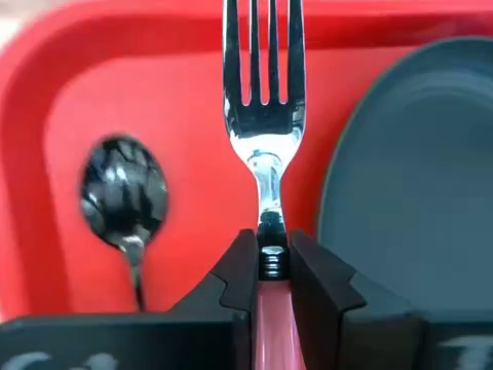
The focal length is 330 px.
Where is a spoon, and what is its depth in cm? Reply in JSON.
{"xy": [122, 201], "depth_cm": 15.8}
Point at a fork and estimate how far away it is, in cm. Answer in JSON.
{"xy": [265, 113], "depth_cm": 10.5}
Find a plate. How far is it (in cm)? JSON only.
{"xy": [453, 185], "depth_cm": 23.0}
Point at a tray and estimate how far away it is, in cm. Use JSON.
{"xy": [23, 123], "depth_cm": 14.8}
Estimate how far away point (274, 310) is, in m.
0.094
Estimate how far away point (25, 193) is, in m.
0.145
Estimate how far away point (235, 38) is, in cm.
10.4
